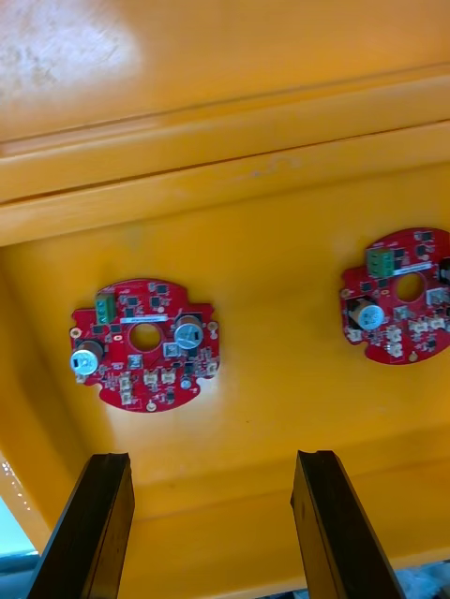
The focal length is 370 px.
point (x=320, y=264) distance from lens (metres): 0.227
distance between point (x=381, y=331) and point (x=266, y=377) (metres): 0.083
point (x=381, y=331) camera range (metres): 0.238
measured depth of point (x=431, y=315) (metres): 0.238
